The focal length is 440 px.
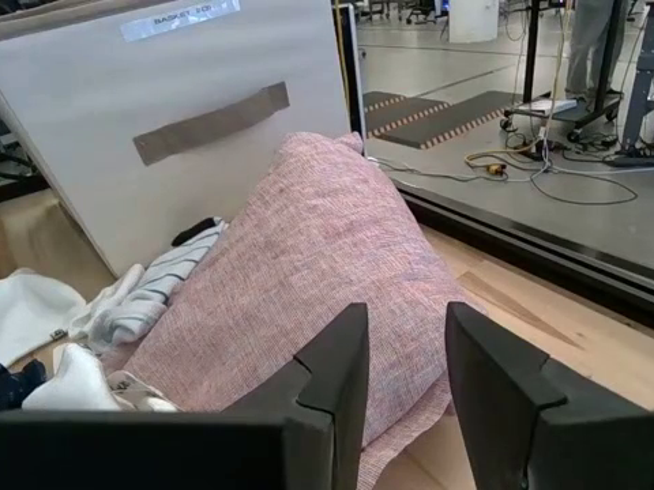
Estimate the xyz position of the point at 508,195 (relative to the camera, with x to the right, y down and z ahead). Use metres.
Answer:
(0.851, -0.232, 2.012)

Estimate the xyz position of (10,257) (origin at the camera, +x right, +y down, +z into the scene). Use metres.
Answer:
(-0.308, 0.013, 0.450)

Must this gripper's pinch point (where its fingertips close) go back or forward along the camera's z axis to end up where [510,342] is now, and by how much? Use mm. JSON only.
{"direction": "back", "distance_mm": 30}

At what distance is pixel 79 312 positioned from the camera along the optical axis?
376 millimetres

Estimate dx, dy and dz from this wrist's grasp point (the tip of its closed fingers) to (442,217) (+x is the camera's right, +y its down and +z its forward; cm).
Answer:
(8.7, -4.4, 28.8)

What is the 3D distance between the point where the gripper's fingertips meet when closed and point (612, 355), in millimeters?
212

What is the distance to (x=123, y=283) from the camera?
37.7 cm

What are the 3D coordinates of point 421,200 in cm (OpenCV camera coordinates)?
(9.2, -4.3, 42.3)

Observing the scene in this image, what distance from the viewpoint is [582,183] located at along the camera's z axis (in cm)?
202.0

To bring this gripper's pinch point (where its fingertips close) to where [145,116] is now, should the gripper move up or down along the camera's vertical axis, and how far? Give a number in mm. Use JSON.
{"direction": "up", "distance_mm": 123}

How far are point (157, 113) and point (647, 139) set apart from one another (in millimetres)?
2744

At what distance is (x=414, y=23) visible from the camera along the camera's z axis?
189.41 inches

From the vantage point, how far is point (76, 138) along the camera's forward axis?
345mm

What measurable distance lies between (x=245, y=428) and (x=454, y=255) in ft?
1.109

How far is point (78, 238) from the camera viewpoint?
1.548 feet

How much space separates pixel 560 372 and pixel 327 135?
0.455 meters

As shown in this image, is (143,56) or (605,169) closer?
(143,56)

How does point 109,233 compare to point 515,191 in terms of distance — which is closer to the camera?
point 109,233

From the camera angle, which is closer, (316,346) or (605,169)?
(316,346)

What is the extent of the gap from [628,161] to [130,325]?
2.494 meters

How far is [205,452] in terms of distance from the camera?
1.41 inches

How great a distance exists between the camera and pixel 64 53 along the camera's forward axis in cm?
32.0

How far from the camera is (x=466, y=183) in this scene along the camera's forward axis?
2174 millimetres

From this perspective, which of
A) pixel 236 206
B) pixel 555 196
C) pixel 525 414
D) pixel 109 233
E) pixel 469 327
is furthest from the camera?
pixel 555 196

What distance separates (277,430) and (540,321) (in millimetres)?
286

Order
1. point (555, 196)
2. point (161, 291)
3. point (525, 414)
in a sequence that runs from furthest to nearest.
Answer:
point (555, 196)
point (161, 291)
point (525, 414)

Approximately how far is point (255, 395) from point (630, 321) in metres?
0.291
